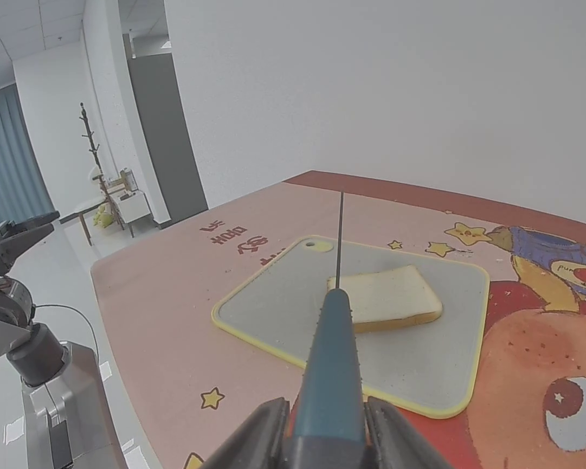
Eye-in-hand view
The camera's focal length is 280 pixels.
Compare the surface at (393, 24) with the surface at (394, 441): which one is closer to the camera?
The surface at (394, 441), it seems.
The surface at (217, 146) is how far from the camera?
46 in.
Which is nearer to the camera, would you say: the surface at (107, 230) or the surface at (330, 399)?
The surface at (330, 399), I think.
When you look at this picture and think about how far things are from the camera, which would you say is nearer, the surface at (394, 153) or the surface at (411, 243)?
It looks like the surface at (411, 243) is nearer.
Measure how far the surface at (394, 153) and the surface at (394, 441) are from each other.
Roughly 24 in.
